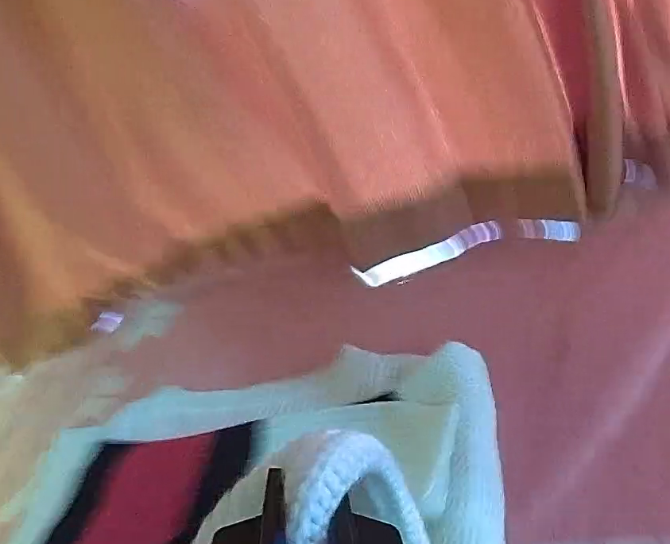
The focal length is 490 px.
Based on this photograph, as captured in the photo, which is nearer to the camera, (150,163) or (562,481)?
(562,481)

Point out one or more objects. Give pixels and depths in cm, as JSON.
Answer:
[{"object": "sweater", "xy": [152, 497], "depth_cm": 29.9}]

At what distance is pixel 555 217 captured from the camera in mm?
467

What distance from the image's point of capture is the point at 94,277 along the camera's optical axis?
2.157 feet

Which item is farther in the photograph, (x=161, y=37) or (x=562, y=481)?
(x=161, y=37)

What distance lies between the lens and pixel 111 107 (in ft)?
1.735

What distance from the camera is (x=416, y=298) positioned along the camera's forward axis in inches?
16.70

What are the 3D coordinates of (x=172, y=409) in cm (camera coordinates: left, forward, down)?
(13.4, 37.6, 11.1)

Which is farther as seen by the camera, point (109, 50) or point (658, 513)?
point (109, 50)

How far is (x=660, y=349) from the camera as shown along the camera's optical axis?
0.910 ft

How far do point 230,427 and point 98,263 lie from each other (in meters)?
0.432

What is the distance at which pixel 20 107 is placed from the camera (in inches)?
20.29

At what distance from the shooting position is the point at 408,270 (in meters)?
0.463

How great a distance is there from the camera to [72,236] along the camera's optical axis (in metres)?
0.631

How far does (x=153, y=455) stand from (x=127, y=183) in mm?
379

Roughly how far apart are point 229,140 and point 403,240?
22.4 centimetres

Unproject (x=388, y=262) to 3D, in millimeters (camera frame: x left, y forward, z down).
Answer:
(-53, 486, -10)

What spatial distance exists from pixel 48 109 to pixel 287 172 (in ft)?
1.068
